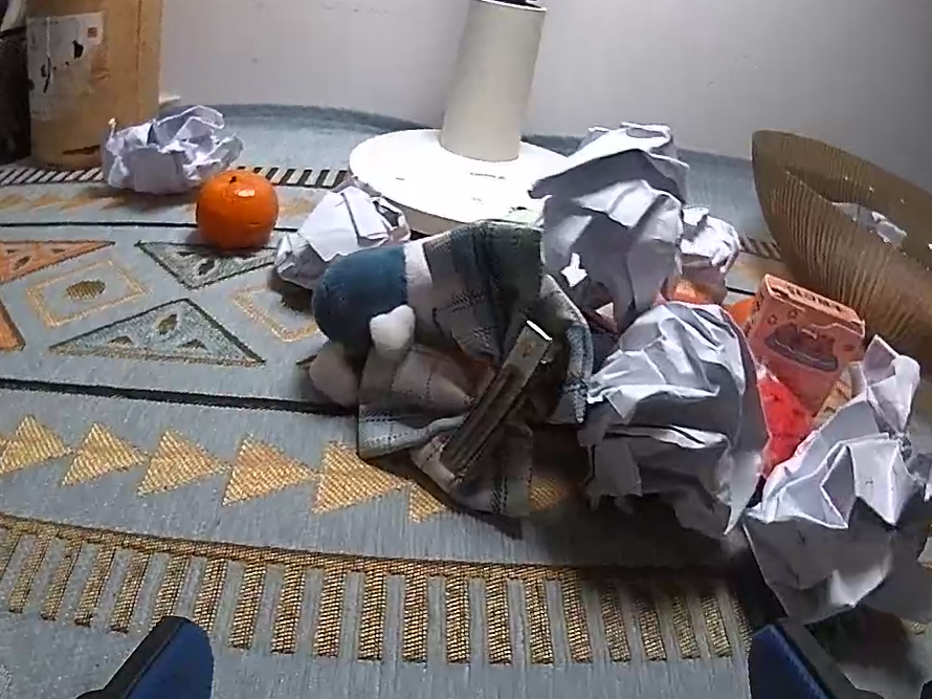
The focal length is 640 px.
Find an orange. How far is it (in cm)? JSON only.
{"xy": [236, 206], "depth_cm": 25.5}
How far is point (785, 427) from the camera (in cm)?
20.3
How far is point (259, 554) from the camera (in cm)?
16.0
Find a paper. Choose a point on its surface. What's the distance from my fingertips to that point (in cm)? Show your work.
Where the fingertips would meet: at (475, 603), depth: about 13.1 cm
Paper: at (672, 423), depth: about 15.6 cm
Ahead = object depth - fingertip depth = 15.6 - 13.1 = 2.5 cm
Right of the fingertips: about 4.9 cm
Down from the fingertips: about -3.8 cm
Straight-line distance = sqrt(ahead^2 + right^2 + down^2) = sqrt(2.5^2 + 4.9^2 + (-3.8)^2) = 6.7 cm
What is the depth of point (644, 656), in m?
0.157
